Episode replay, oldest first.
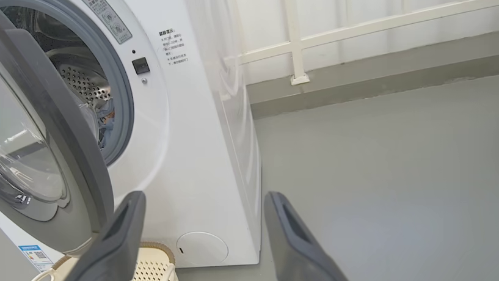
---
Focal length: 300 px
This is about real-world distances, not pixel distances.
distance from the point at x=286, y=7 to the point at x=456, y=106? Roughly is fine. approximately 61 centimeters
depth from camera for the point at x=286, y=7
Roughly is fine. approximately 110 centimeters
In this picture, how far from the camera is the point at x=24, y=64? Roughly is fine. approximately 22 centimeters
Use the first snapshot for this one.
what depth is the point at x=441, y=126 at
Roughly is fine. approximately 95 centimeters
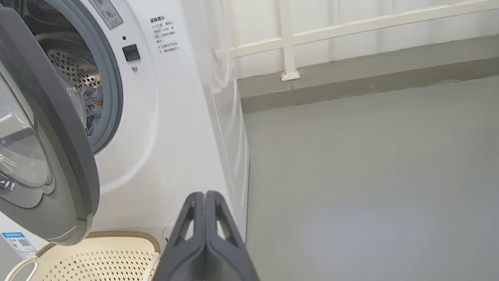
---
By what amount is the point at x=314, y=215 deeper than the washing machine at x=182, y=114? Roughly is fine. approximately 26 centimeters
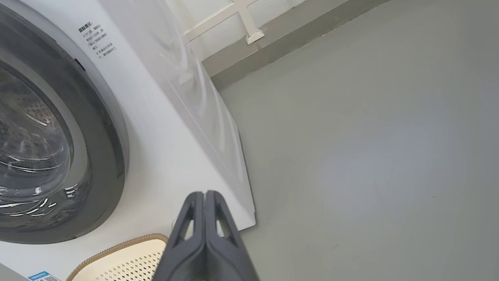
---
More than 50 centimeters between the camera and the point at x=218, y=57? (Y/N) Y
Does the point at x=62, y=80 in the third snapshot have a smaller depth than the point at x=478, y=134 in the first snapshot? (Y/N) Y
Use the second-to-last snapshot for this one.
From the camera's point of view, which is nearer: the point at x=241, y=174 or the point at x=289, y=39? the point at x=241, y=174
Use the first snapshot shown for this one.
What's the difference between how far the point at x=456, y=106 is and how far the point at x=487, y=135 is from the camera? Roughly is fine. approximately 16 centimeters
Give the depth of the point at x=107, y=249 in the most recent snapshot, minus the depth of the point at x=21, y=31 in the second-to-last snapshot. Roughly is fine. 37 centimeters
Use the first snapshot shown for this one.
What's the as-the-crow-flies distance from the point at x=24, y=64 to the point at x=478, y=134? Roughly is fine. approximately 100 centimeters
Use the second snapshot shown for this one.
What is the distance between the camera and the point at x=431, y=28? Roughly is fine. approximately 128 centimeters
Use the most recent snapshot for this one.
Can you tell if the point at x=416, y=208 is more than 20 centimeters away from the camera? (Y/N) Y
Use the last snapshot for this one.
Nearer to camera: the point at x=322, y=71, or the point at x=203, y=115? the point at x=203, y=115
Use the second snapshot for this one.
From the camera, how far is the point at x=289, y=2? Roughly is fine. approximately 110 centimeters
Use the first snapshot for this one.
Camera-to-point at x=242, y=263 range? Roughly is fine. approximately 60 centimeters
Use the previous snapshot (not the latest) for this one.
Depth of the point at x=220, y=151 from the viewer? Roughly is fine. approximately 49 centimeters
